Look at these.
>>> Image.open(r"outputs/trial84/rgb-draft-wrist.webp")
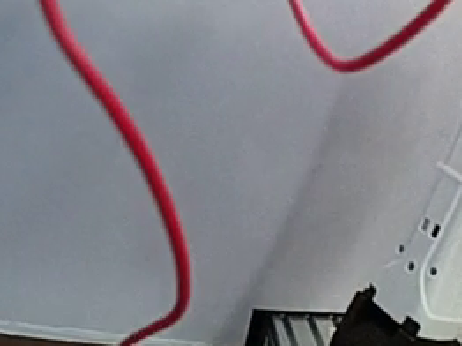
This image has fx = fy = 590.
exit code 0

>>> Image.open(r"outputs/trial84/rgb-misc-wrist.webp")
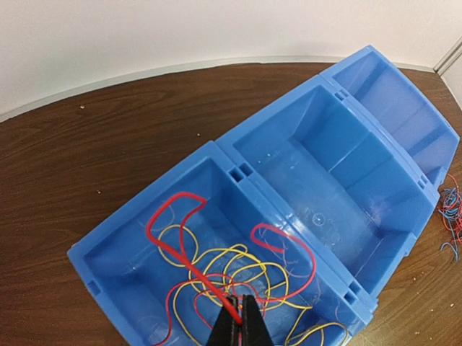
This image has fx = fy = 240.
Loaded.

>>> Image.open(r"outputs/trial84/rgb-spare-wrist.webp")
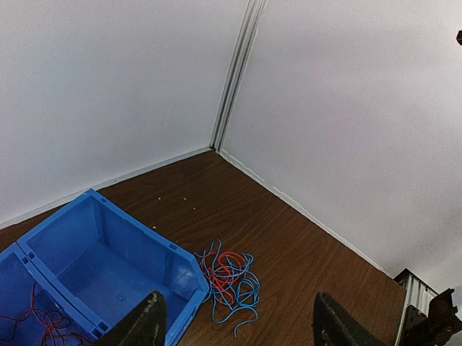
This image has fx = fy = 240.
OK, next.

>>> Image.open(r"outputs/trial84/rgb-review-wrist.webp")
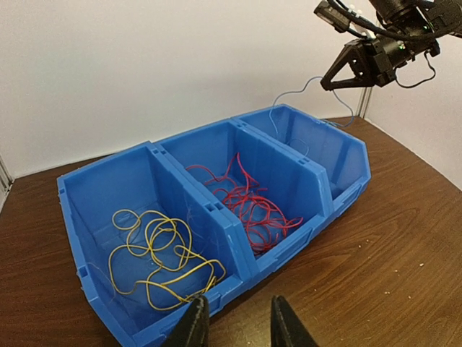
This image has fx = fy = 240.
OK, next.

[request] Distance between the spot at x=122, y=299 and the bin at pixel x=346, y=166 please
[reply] Roughly 17.0 inches
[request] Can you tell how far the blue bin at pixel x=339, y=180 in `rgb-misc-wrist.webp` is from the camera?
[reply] Roughly 12.6 inches
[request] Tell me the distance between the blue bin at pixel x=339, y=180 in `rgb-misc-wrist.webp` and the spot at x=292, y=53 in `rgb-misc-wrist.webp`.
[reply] Roughly 11.0 inches
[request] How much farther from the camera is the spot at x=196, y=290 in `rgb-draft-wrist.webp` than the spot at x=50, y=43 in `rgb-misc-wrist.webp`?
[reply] 14.8 inches
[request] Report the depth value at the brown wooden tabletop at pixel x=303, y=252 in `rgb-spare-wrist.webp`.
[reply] Roughly 20.2 inches
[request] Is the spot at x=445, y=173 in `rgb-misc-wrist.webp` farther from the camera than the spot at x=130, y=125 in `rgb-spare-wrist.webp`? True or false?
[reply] False
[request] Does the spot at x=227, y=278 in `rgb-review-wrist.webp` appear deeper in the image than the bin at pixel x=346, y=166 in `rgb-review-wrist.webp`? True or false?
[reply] False
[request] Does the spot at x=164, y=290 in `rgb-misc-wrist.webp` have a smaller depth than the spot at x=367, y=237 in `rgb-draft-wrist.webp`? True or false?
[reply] True
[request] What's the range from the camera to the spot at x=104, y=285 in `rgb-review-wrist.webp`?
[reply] Roughly 8.5 inches
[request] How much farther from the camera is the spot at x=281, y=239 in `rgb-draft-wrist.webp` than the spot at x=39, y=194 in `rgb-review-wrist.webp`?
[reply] 8.8 inches
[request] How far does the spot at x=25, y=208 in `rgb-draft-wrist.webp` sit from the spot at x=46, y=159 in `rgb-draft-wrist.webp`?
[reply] Roughly 2.3 inches
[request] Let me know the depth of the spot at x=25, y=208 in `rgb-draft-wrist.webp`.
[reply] Roughly 22.6 inches
